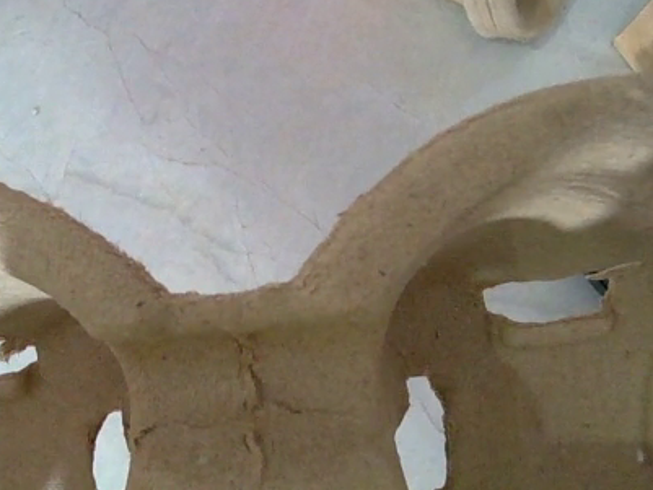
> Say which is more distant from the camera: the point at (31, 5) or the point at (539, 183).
the point at (31, 5)
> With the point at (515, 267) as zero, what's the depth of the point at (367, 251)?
-3.1 cm
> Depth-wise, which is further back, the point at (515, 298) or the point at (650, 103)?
the point at (515, 298)
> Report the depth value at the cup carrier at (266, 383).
7.0 cm
